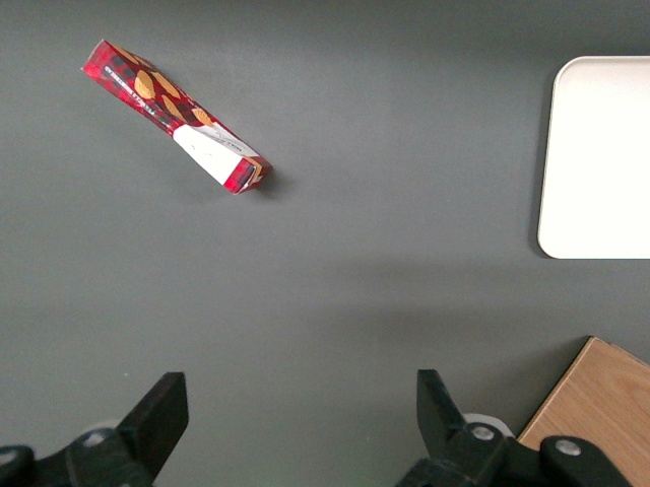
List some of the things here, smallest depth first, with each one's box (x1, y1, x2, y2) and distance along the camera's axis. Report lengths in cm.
1. red cookie box: [82, 41, 272, 194], 42.0 cm
2. white tray: [538, 57, 650, 259], 53.8 cm

